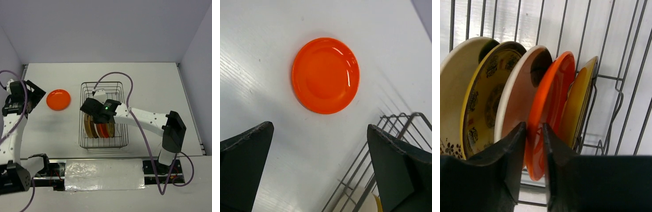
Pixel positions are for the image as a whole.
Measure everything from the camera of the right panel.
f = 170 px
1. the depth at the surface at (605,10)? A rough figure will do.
The distance between the camera and the surface at (605,10) comes out to 0.24 m.
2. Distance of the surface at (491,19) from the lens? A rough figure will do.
The surface at (491,19) appears at a camera distance of 0.24 m.
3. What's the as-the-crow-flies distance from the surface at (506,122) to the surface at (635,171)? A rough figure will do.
The actual distance between the surface at (506,122) and the surface at (635,171) is close to 0.12 m.
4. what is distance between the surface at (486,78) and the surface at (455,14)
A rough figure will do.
The segment joining the surface at (486,78) and the surface at (455,14) has a length of 0.15 m.
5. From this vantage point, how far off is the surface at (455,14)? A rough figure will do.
Looking through the camera, the surface at (455,14) is about 0.24 m away.
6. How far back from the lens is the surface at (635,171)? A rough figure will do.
The surface at (635,171) lies at roughly 0.03 m from the camera.
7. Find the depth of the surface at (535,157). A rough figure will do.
The distance between the camera and the surface at (535,157) comes out to 0.15 m.
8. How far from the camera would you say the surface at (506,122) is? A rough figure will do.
The surface at (506,122) has a depth from the camera of 0.14 m.
